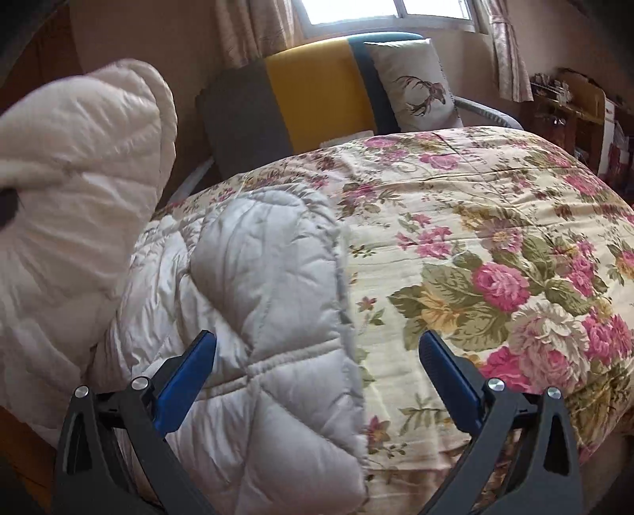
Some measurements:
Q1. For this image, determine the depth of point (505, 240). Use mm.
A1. 192

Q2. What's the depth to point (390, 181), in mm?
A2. 313

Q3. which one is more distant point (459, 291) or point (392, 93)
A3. point (392, 93)

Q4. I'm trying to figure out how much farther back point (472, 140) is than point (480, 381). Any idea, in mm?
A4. 276

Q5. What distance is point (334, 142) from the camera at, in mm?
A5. 892

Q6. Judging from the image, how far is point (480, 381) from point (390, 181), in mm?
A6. 298

